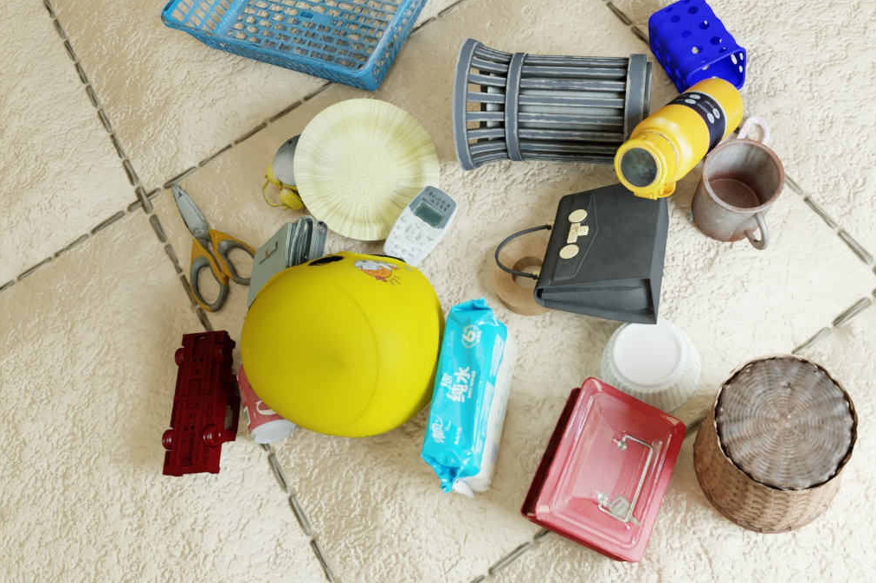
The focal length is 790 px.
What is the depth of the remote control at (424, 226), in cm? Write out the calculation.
Opposite edges: (443, 191), (398, 258)
Real size across the line of sight ≈ 10.3 cm
Size in the image = √((443 − 398)² + (258 − 191)²) = 81 px
Depth = focal length × real size / size in the image = 790 × 10.3 / 81 = 100.5 cm
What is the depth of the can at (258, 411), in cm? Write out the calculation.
Opposite edges: (237, 373), (291, 434)
Real size across the line of sight ≈ 9.7 cm
Size in the image = √((291 − 237)² + (434 − 373)²) = 81 px
Depth = focal length × real size / size in the image = 790 × 9.7 / 81 = 94.6 cm
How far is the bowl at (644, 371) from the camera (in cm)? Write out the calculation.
Opposite edges: (608, 341), (698, 385)
Real size across the line of sight ≈ 11.2 cm
Size in the image = √((698 − 608)² + (385 − 341)²) = 100 px
Depth = focal length × real size / size in the image = 790 × 11.2 / 100 = 88.5 cm
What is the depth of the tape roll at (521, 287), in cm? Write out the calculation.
Opposite edges: (528, 233), (528, 316)
Real size across the line of sight ≈ 10.1 cm
Size in the image = 316 − 233 = 83 px
Depth = focal length × real size / size in the image = 790 × 10.1 / 83 = 96.1 cm
